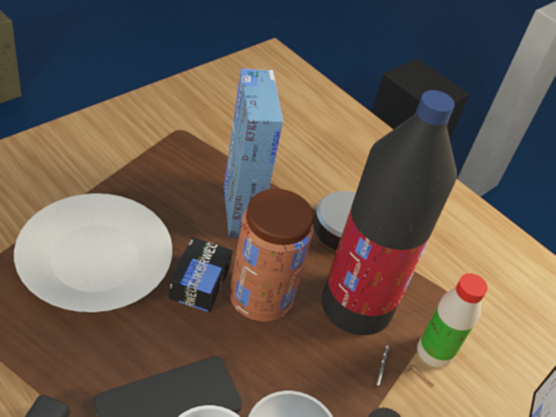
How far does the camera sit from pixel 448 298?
770 mm

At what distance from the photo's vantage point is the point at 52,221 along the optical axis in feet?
2.855

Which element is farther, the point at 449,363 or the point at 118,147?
the point at 118,147

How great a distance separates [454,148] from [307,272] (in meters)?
1.769

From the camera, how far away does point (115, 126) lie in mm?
1025

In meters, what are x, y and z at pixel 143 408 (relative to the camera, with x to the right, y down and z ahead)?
(-0.135, 0.201, 0.730)

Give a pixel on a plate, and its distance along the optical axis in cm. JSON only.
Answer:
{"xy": [93, 252], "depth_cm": 86.0}

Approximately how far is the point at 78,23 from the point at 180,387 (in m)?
2.231

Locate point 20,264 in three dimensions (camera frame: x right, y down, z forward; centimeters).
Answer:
(-28.8, 6.3, 81.3)

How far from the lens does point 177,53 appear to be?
8.754 ft

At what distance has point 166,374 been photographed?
0.760m

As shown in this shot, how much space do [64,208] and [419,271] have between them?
17.67 inches

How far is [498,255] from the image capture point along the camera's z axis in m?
0.967

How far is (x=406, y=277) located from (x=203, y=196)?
308mm

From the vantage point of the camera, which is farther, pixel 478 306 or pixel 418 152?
pixel 478 306

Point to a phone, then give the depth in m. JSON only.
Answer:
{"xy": [172, 392], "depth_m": 0.747}

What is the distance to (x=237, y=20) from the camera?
2881 mm

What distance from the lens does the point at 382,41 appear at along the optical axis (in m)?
2.941

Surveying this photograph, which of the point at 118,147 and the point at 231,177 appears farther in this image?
the point at 118,147
